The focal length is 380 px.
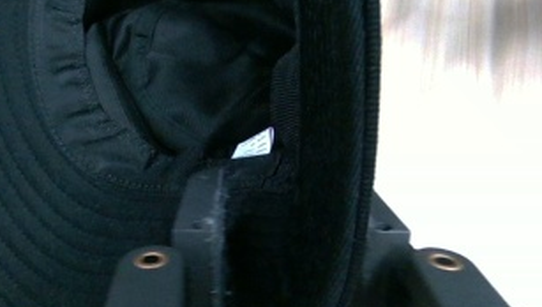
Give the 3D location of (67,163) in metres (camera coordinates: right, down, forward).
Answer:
(-0.100, 0.005, 0.181)

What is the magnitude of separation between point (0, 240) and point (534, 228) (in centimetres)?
25.6

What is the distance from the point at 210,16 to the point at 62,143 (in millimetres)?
126

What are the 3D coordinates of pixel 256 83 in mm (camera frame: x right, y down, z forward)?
(-9, -42, 231)

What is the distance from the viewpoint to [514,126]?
0.764 feet

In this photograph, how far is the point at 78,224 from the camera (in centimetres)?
16.5

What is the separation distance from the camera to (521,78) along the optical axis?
0.251 meters

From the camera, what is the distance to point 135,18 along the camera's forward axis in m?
0.252

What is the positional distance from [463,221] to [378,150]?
0.186ft

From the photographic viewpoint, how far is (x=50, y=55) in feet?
0.663

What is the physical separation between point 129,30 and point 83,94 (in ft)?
0.224

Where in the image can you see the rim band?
[325, 140]

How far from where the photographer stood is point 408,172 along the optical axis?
0.217m

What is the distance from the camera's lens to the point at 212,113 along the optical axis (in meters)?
0.220

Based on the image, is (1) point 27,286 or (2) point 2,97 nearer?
(1) point 27,286

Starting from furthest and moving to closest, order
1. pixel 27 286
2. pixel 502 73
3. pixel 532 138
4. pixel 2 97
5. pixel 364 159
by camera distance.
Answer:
pixel 502 73, pixel 532 138, pixel 2 97, pixel 27 286, pixel 364 159

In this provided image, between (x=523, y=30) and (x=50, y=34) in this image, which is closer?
(x=50, y=34)

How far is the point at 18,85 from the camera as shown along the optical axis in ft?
0.623
